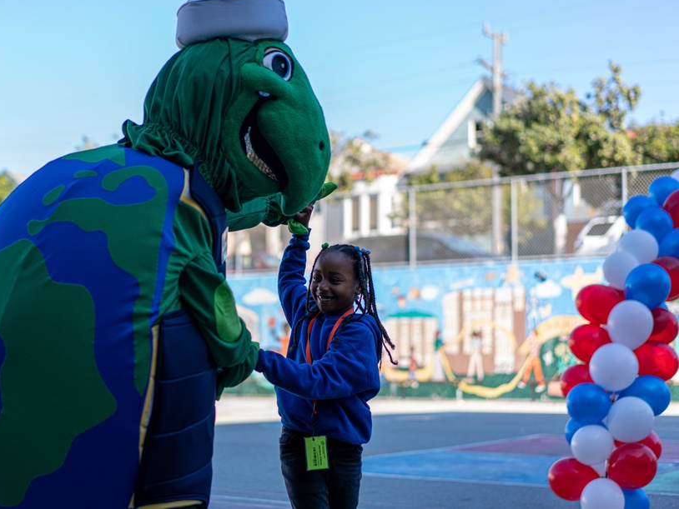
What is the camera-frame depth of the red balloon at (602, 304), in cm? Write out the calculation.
Edge pixels: (610, 286), (585, 319)
True size across the line of sight ≈ 23.1 cm
Apparent size = √((610 - 585)² + (319 - 286)²) = 41 px
Focal length ≈ 920 px
Distance from the camera = focal length · true size / apparent size = 920 · 23.1 / 41 = 518.3 cm
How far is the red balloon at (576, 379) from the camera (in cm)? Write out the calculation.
Edge pixels: (560, 385), (589, 371)
True size across the line of sight ≈ 18.5 cm
Apparent size = √((589 - 560)² + (385 - 371)²) = 32 px
Distance from the camera = focal length · true size / apparent size = 920 · 18.5 / 32 = 531.9 cm
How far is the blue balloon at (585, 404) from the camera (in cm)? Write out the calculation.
Edge pixels: (566, 404), (611, 404)
True size across the line of sight ≈ 24.1 cm
Apparent size = 611 - 566 = 45 px
Distance from the camera = focal length · true size / apparent size = 920 · 24.1 / 45 = 492.7 cm
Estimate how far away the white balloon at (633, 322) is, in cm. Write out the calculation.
Edge pixels: (631, 300), (631, 350)
True size across the line of sight ≈ 26.9 cm
Apparent size = 350 - 300 = 50 px
Distance from the camera = focal length · true size / apparent size = 920 · 26.9 / 50 = 495.0 cm
